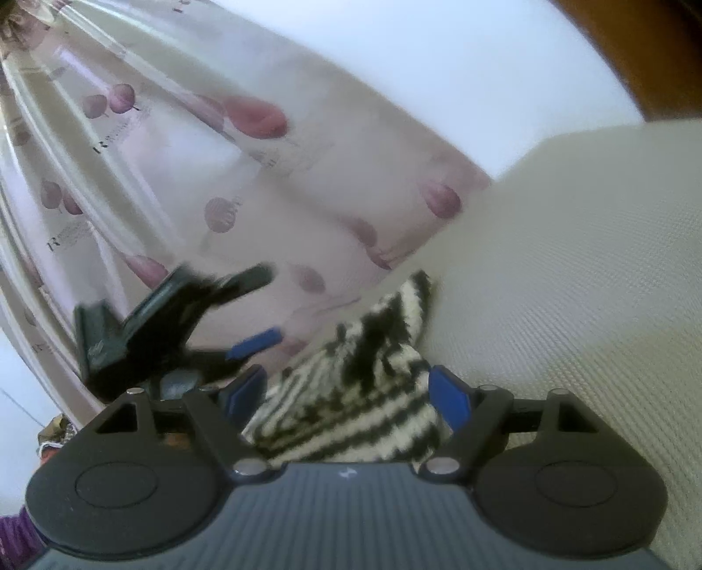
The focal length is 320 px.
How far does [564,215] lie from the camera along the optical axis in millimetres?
246

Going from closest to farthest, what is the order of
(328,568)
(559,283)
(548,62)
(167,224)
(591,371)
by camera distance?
(328,568), (591,371), (559,283), (548,62), (167,224)

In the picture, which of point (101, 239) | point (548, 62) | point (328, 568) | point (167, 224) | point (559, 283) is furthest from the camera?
point (101, 239)

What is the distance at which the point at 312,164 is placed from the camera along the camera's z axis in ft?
1.767

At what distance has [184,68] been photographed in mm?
488

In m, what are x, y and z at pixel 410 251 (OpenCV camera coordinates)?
(0.117, -0.069, 0.594)

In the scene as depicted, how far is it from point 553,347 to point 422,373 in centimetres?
10.0

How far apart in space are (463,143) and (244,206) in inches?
17.33

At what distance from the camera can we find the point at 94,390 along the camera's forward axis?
223mm

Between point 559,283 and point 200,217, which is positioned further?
point 200,217

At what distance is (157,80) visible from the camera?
0.488 meters

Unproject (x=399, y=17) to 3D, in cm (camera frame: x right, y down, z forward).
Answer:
(9.9, -51.2, 45.3)

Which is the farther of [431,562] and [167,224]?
[167,224]

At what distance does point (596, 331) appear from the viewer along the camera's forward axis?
0.144 m

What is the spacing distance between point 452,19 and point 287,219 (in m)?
0.524

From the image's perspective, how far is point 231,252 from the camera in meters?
0.660

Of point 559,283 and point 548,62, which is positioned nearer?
point 559,283

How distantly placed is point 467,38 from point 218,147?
537 mm

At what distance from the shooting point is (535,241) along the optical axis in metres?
0.265

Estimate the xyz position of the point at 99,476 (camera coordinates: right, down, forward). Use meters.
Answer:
(-0.047, 0.036, 0.040)

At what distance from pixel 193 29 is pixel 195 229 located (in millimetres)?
462

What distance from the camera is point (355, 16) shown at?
1.523ft

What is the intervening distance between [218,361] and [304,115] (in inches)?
18.00
